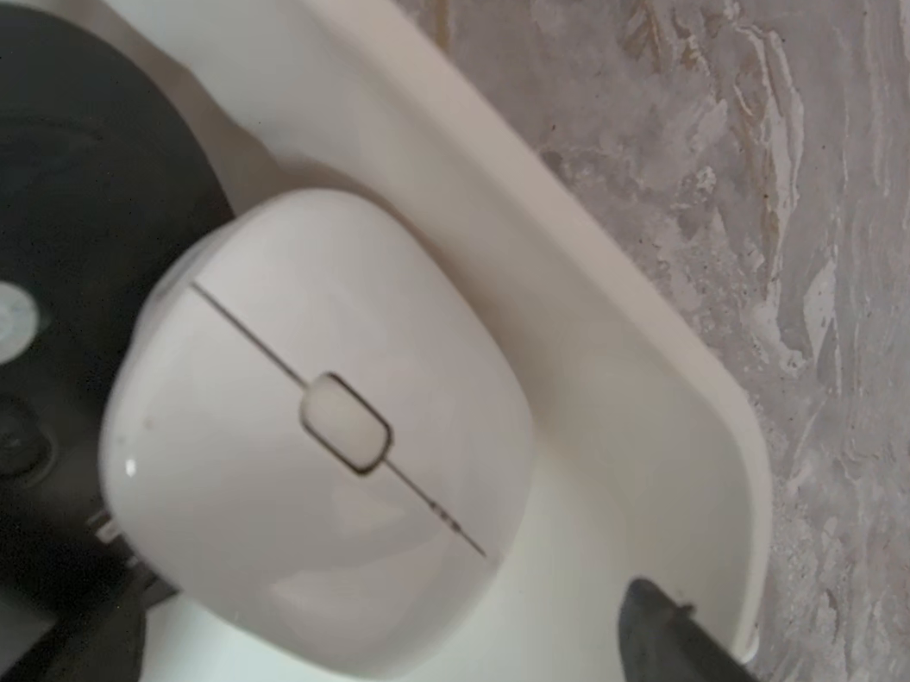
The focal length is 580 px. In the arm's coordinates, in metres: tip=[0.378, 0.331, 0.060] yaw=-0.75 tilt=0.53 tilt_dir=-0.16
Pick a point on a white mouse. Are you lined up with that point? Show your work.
White mouse: pixel (324, 321)
Spot straight below the gripper: (299, 476)
Gap right in the picture ≈ -0.011 m, after correcting for the viewing angle (in raw pixels, the point is right of the landing spot)
Gap up in the picture ≈ 0.049 m
Picture right, in the arm's axes = (cos(yaw), sin(yaw)) = (cos(-0.75), sin(-0.75)) = (0.732, -0.682)
Picture up, in the arm's axes = (-sin(yaw), cos(yaw)) = (0.682, 0.732)
Move = gap right · picture right + gap up · picture up = -0.011 · (0.732, -0.682) + 0.049 · (0.682, 0.732) = (0.025, 0.043) m
Goal = tip + move = (0.378, 0.331) + (0.025, 0.043) = (0.403, 0.374) m
Distance to move = √(0.025² + 0.043²) = 0.050 m
Lined up (within 0.02 m)? 0.050 ≥ 0.02, so no
